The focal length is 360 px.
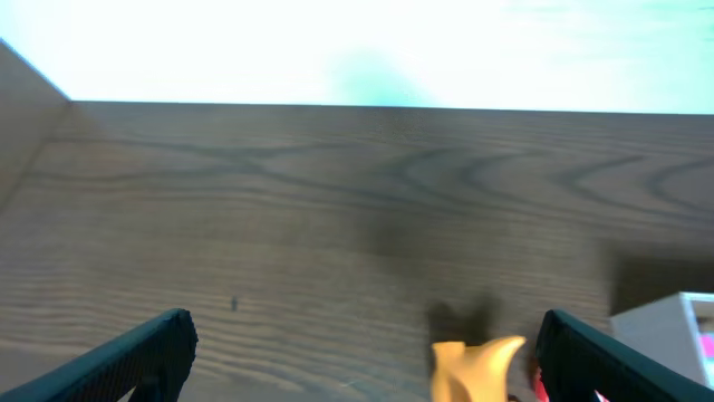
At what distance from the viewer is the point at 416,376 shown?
0.339 m

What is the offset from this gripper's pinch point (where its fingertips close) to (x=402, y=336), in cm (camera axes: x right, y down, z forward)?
(4.3, 10.0, 26.2)

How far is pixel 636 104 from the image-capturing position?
434 millimetres

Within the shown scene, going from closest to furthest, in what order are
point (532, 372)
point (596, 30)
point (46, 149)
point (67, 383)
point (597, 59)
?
point (67, 383), point (532, 372), point (596, 30), point (597, 59), point (46, 149)

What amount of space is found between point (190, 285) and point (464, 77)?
0.399 metres

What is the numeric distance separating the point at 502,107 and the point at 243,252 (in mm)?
371

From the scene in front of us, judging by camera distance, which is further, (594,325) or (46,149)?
(46,149)

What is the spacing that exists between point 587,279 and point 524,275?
61mm

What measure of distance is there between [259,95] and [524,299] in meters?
0.420

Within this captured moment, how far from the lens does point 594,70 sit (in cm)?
39.6

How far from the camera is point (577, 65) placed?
1.288 feet

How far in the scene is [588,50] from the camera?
37.5cm

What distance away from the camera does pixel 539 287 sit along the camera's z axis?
1.196 ft

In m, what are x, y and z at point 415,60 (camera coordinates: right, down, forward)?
(0.065, -0.163, 0.419)

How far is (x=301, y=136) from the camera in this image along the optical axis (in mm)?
486

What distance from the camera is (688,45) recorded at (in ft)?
1.168

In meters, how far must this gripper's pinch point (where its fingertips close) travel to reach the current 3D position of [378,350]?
0.283

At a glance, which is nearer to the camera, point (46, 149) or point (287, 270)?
point (287, 270)

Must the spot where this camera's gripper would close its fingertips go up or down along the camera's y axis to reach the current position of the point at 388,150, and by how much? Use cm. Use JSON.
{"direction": "up", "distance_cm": 9.9}

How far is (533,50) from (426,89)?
0.127 metres

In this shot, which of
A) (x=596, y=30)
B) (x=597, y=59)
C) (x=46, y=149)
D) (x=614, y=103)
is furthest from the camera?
(x=46, y=149)

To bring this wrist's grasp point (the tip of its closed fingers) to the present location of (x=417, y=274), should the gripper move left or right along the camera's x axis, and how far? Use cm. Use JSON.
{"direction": "right", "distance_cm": 6.3}

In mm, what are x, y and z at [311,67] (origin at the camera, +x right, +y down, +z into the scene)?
(-59, -167, 450)

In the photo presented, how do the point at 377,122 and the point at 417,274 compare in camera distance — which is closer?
the point at 417,274

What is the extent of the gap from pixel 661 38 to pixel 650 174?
0.475ft

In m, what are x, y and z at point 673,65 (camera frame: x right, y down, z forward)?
(0.330, -0.143, 0.378)

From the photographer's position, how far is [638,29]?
1.139 feet
